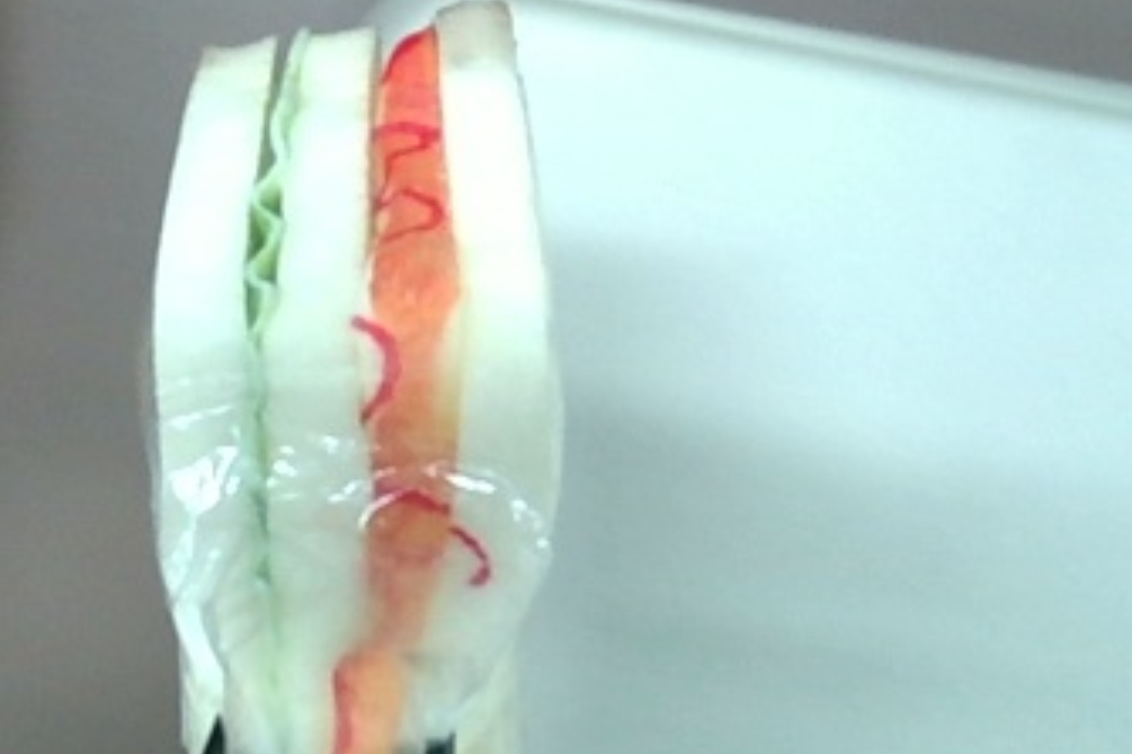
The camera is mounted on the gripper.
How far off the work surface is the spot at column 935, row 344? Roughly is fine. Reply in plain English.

Its height is 0.00m.

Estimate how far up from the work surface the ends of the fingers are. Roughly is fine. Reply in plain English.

I'd estimate 0.22m.

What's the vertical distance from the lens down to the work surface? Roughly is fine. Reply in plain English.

It's 0.37m up.

